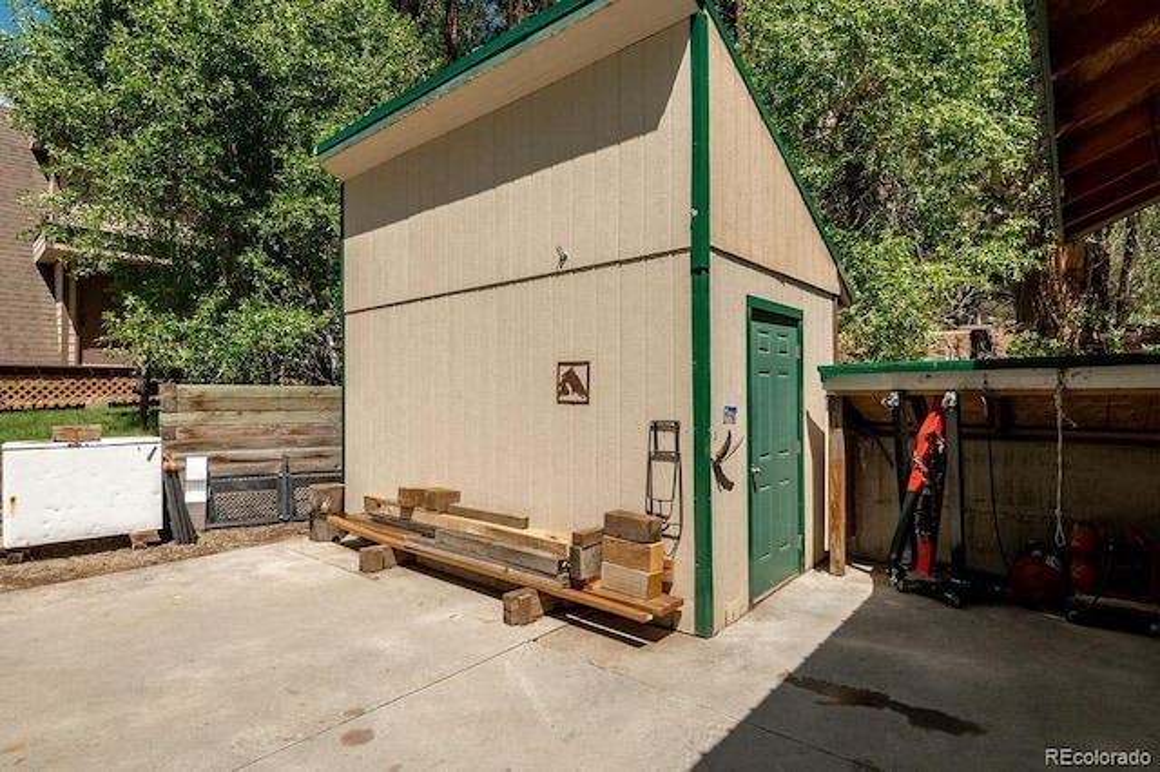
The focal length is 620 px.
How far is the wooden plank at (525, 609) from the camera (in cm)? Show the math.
Edge pixels: (501, 607), (554, 607)
Real size ≈ 38.0 cm
Apparent size = 554 - 501 = 53 px
Distance from the camera = focal length · real size / apparent size = 620 · 38.0 / 53 = 444.5 cm
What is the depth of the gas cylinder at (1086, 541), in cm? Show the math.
Edge pixels: (1085, 522), (1085, 560)
Real size ≈ 28.6 cm
Apparent size = 560 - 522 = 38 px
Distance from the camera = focal length · real size / apparent size = 620 · 28.6 / 38 = 466.6 cm
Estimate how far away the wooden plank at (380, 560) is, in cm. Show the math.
Edge pixels: (358, 559), (396, 559)
Real size ≈ 35.7 cm
Apparent size = 396 - 358 = 38 px
Distance from the camera = focal length · real size / apparent size = 620 · 35.7 / 38 = 582.5 cm
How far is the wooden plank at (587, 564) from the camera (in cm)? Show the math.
Edge pixels: (586, 546), (586, 581)
Real size ≈ 24.5 cm
Apparent size = 581 - 546 = 35 px
Distance from the camera = focal length · real size / apparent size = 620 · 24.5 / 35 = 434.0 cm
